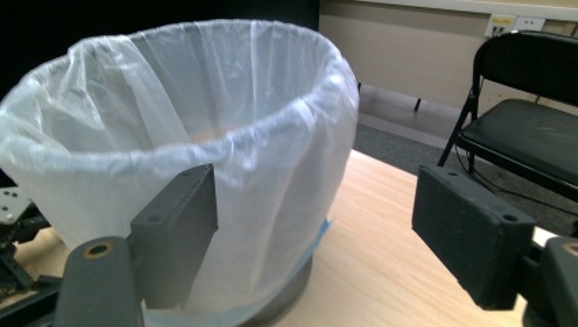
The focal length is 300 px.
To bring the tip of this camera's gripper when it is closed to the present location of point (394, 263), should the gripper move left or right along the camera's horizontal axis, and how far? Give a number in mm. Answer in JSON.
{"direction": "right", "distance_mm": 129}

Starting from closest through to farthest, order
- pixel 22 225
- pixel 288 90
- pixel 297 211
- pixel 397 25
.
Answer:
pixel 297 211
pixel 288 90
pixel 22 225
pixel 397 25

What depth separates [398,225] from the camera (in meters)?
0.432

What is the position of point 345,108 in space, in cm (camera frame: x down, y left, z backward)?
(-3.2, -3.3, -17.1)

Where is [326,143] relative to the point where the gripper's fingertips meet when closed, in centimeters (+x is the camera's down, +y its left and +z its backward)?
(-1.7, -1.2, -5.4)

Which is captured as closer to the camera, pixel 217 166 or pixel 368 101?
pixel 217 166

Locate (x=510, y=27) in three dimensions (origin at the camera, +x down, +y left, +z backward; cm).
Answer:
(-53.3, -87.4, -115.8)

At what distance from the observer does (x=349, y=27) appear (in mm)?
1648

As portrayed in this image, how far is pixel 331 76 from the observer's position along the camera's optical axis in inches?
7.16

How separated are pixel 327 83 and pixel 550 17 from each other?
1.392 m

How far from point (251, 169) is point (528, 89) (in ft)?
3.285

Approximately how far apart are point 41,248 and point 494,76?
115.1 centimetres

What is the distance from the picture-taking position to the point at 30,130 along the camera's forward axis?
18.3 cm

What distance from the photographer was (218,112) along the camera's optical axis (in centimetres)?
34.4

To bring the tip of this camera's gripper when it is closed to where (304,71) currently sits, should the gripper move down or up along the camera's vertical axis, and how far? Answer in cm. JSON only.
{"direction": "up", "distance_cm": 9.3}

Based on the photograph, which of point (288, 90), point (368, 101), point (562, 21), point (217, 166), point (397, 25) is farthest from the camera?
point (368, 101)

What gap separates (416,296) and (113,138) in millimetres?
372

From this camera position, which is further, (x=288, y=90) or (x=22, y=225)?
(x=22, y=225)

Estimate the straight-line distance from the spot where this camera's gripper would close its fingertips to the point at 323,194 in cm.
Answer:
8.6

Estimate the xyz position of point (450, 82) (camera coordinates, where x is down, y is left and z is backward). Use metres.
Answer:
(-0.395, -0.792, -1.441)

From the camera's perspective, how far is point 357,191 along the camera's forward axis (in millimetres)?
490

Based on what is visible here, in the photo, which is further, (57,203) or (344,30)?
(344,30)

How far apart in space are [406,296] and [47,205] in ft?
1.178

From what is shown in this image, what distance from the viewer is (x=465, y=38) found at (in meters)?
1.297

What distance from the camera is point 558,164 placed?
2.812 ft

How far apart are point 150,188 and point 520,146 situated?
3.706ft

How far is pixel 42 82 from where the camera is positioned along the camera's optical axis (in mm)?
219
